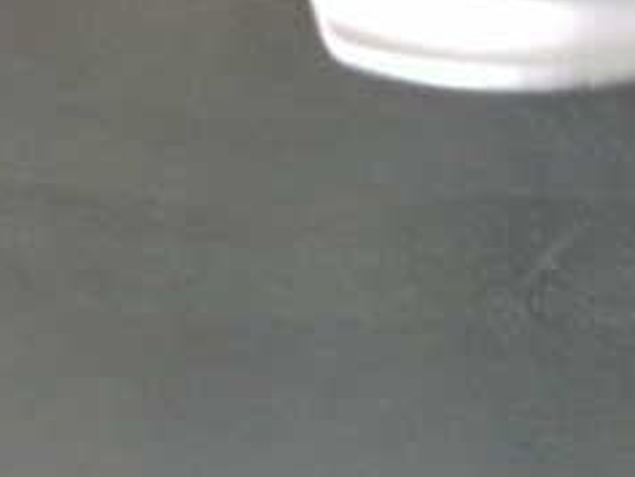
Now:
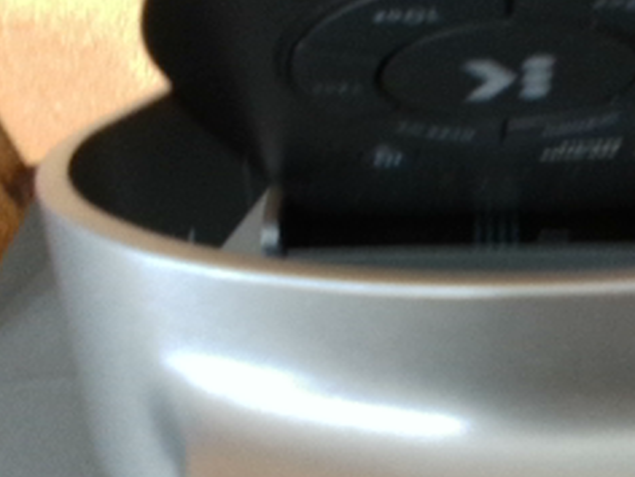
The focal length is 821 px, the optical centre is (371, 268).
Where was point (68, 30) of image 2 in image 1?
out of view
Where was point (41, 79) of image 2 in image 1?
out of view
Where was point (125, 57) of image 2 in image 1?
out of view
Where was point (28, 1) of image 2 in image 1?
out of view
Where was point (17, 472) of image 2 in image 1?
out of view
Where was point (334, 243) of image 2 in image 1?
out of view
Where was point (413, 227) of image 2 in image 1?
out of view
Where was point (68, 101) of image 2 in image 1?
out of view
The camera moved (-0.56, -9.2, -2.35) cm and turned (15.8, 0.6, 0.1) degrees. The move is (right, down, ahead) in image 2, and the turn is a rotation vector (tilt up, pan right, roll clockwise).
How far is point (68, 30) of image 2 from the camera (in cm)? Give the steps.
Match in image 1: out of view, so can't triangulate
Depth: about 53.2 cm
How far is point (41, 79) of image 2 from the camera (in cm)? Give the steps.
Match in image 1: out of view, so can't triangulate
Depth: about 56.3 cm
